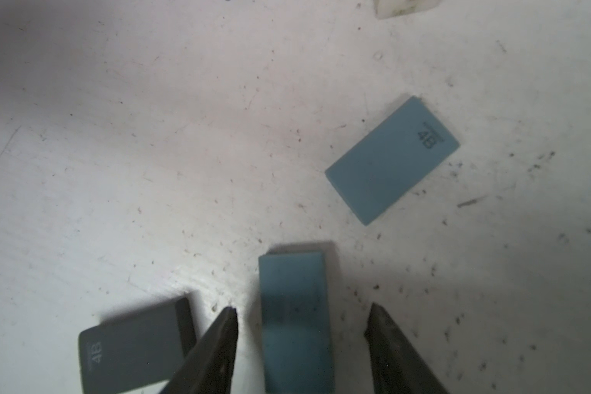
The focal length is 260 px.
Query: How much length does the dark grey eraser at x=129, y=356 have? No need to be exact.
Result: 46 millimetres.
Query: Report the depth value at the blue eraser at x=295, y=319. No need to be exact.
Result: 94 millimetres.
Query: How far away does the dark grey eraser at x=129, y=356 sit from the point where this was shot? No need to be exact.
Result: 100 millimetres.
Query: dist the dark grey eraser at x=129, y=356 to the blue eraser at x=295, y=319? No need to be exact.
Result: 67 millimetres.
